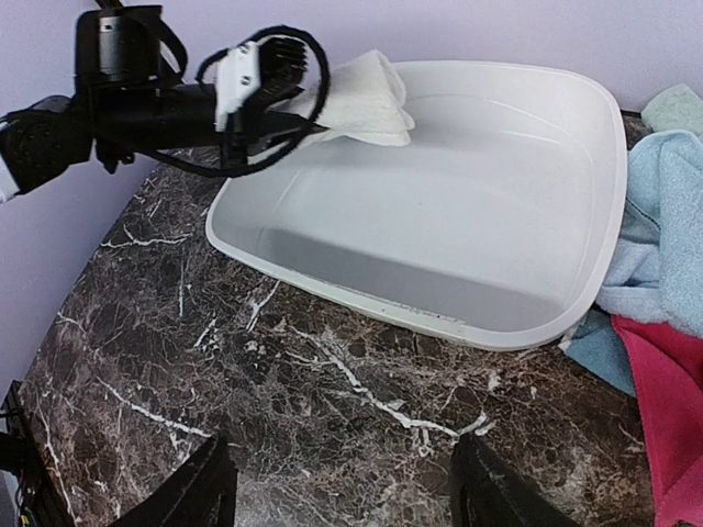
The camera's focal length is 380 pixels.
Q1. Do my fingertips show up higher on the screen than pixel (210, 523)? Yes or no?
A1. Yes

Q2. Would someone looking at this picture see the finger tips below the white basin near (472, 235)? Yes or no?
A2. Yes

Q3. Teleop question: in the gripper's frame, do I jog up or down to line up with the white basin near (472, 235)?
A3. Down

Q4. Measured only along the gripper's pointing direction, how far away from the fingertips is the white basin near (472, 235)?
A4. 234 millimeters

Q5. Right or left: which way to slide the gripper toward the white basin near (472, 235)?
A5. Right

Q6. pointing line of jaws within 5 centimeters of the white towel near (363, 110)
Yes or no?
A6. No

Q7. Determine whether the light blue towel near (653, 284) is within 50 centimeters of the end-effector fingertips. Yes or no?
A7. Yes

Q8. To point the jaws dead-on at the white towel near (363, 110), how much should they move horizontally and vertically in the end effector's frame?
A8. Right: 16 millimeters, then up: 76 millimeters

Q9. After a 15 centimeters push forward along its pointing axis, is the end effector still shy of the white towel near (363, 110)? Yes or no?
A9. Yes

